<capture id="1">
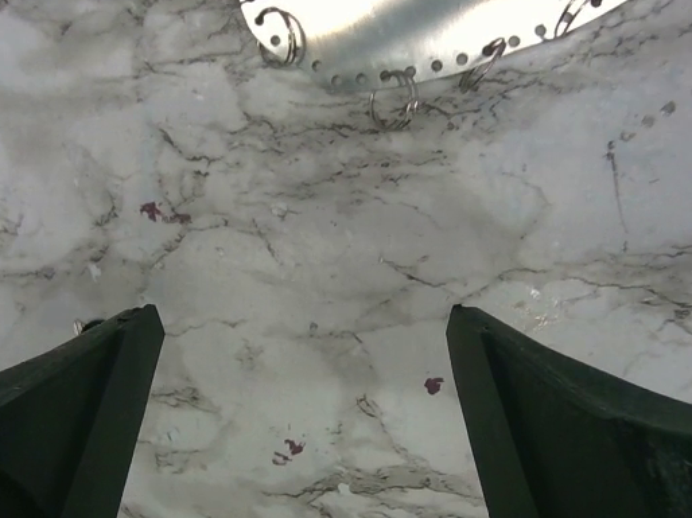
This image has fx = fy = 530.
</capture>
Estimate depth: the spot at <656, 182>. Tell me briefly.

That's 20.3 cm.

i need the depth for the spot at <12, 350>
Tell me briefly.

Somewhere near 27.6 cm.

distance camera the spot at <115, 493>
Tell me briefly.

Roughly 11.9 cm from the viewpoint.

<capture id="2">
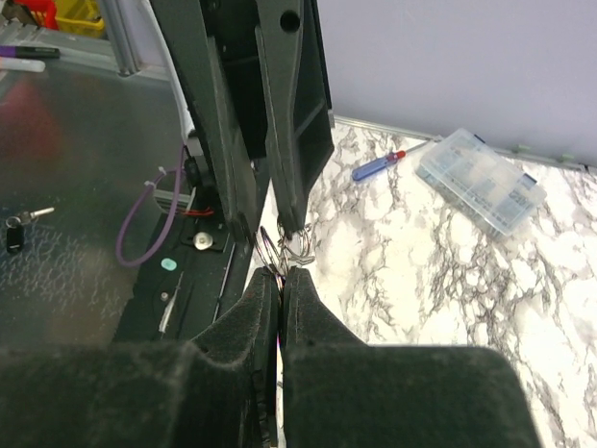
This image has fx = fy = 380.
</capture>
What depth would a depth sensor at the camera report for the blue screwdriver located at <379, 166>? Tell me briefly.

69.7 cm from the camera.

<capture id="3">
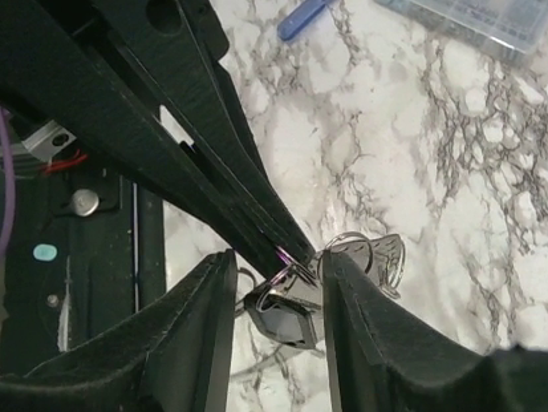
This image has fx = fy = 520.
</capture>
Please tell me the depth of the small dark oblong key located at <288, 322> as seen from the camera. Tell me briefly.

I'd say 16.6 cm.

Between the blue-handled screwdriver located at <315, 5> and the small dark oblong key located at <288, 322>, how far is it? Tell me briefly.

It comes to 52.7 cm.

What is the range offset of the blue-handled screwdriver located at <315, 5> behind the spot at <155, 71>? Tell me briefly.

The blue-handled screwdriver located at <315, 5> sits 48.5 cm further back.

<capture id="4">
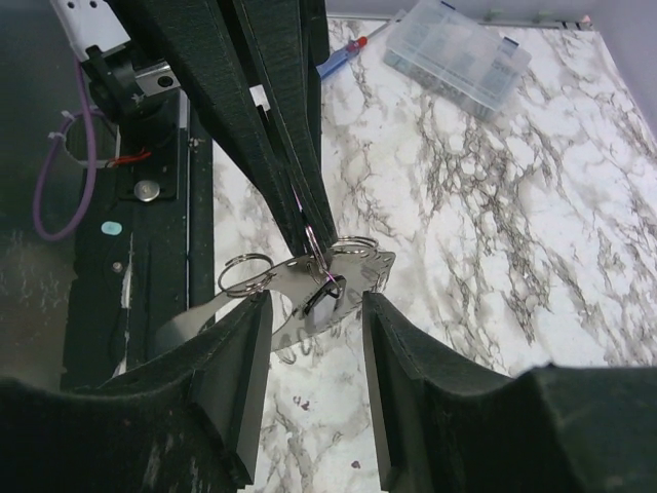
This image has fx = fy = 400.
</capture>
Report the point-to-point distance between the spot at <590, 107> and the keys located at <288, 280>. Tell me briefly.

roughly 72.9 cm

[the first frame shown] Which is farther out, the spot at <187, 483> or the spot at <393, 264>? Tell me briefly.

The spot at <187, 483> is the farther one.

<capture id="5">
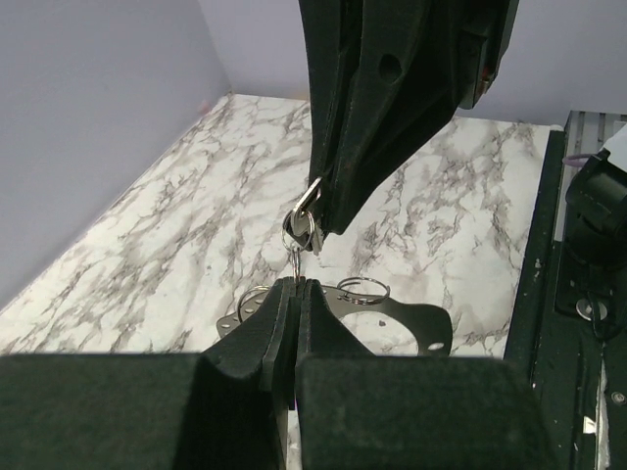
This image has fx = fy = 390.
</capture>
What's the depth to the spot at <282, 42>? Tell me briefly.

Close to 80.5 cm.

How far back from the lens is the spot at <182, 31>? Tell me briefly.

I'd say 79.5 cm.

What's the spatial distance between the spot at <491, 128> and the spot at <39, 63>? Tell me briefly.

roughly 74.5 cm

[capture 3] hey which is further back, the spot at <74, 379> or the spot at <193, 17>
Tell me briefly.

The spot at <193, 17> is further.

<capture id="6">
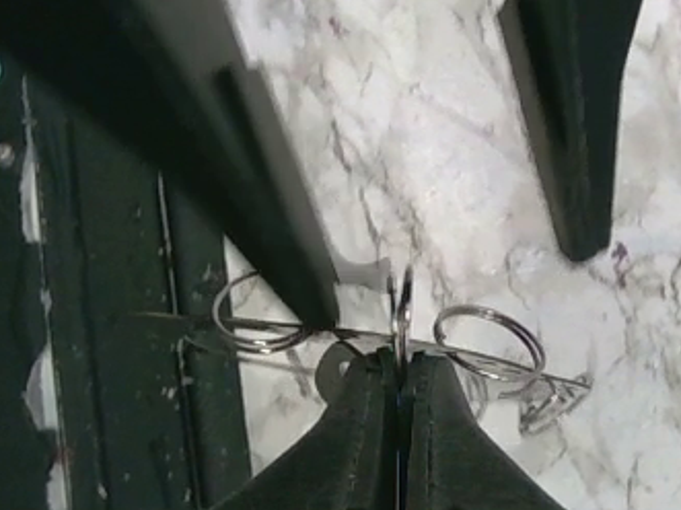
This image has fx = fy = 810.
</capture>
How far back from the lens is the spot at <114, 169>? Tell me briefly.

45.1 cm or so.

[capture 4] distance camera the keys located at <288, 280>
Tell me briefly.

It's about 15.2 cm away.

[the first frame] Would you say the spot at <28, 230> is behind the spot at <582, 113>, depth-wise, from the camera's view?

yes

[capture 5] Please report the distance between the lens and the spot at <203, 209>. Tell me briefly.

Looks like 67.8 cm.

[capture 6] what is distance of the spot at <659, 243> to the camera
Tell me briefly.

The spot at <659, 243> sits about 42.1 cm away.

